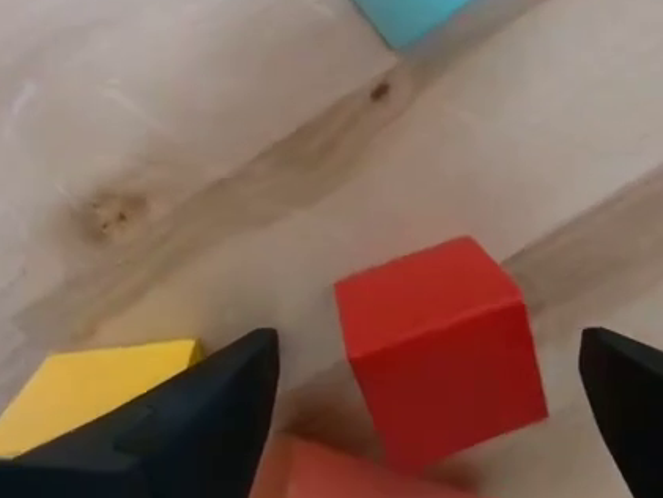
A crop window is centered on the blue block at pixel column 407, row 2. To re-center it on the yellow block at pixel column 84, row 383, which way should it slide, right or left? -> left
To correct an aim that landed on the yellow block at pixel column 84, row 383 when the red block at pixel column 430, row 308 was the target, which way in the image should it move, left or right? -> right
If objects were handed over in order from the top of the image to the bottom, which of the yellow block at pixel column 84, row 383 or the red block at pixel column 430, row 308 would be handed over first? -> the red block
